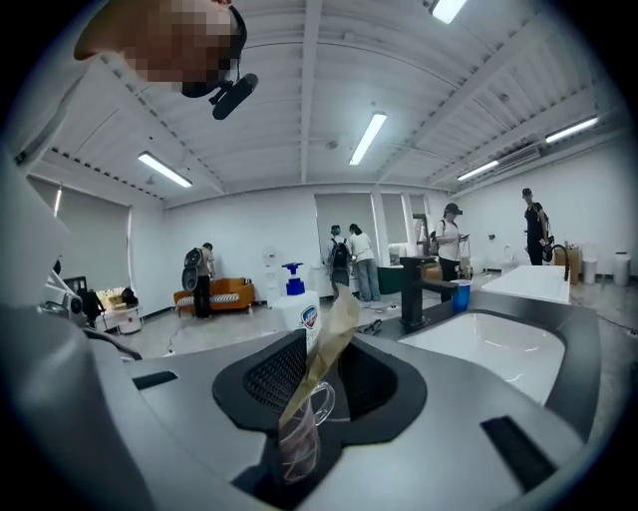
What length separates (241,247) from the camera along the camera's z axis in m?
3.102

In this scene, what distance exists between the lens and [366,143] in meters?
1.779

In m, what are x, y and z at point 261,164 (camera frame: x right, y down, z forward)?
(-1.098, -1.737, 2.478)

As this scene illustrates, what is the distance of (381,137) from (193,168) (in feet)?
10.462

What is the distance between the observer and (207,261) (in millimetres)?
2467

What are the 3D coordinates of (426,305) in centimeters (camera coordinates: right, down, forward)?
(166.1, 77.7, 200.6)

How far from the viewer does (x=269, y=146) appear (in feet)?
6.722

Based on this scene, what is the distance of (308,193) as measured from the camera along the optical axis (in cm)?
334.6

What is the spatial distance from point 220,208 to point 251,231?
970 mm

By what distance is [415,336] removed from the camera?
30.3 cm

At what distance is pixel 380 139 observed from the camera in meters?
2.077

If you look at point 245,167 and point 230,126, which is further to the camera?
point 245,167

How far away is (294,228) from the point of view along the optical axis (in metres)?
3.275

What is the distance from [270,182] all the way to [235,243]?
5.085 ft

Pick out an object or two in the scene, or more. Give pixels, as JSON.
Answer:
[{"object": "white ceiling", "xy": [449, 101]}]

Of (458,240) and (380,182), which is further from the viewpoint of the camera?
(380,182)

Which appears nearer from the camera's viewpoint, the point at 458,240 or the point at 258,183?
the point at 458,240

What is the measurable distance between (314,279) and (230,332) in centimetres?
171.1
